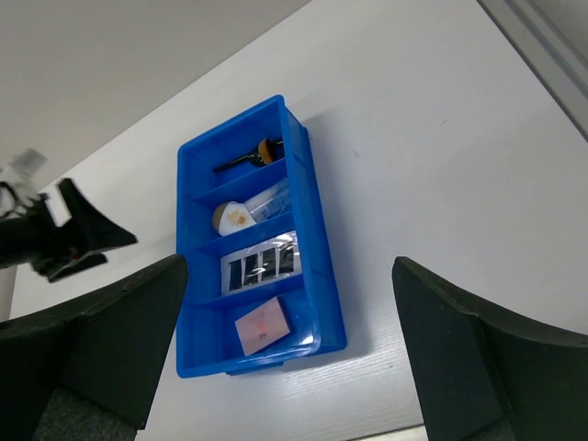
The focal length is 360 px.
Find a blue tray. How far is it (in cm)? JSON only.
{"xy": [209, 346], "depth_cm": 47.9}
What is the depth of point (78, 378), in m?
0.08
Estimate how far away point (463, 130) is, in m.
0.45
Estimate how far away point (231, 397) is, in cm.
48.0
